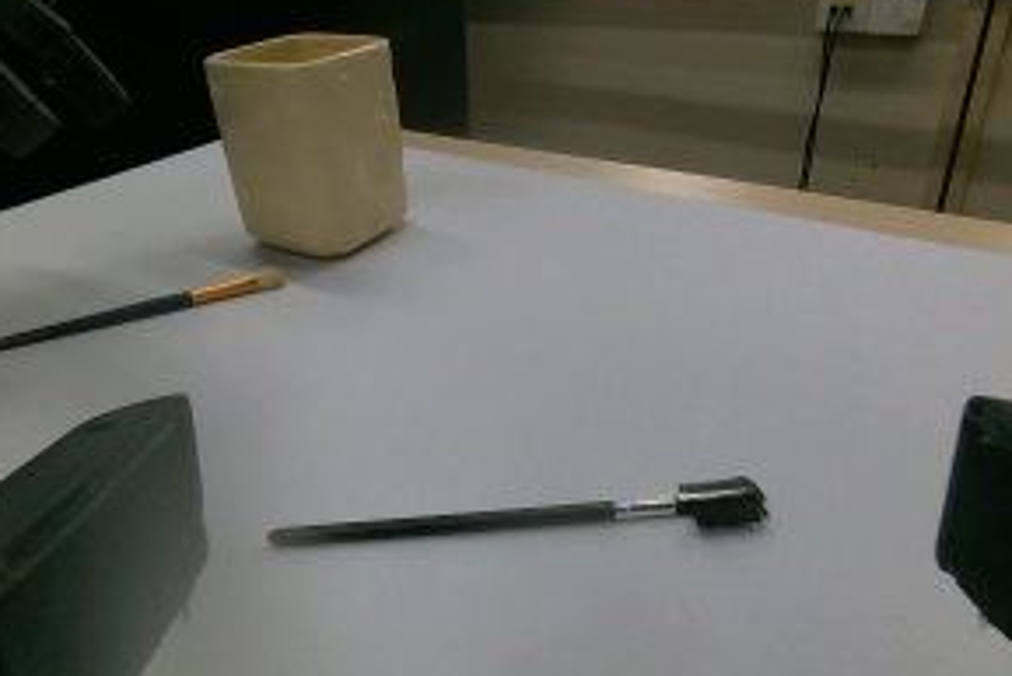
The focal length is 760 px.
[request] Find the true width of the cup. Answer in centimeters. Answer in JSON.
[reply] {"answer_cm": 9.7}
